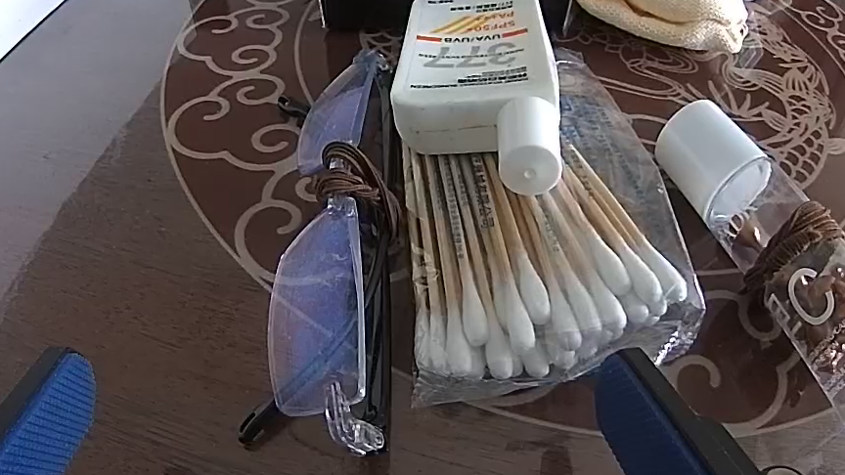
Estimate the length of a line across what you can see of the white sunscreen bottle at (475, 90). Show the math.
Real span ≈ 4.8 cm
Edges: (391, 95), (558, 87)
Apparent span = √((558 - 391)² + (95 - 87)²) = 167 px
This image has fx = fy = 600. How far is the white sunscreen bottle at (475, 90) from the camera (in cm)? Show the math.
Distance = focal length · real span / apparent span = 600 · 4.8 / 167 = 17.2 cm
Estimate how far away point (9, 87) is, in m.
0.248
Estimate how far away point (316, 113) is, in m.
0.182
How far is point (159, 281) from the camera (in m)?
0.167
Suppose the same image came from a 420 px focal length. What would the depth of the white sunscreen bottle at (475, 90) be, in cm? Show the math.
Distance = focal length · real span / apparent span = 420 · 4.8 / 167 = 12.1 cm
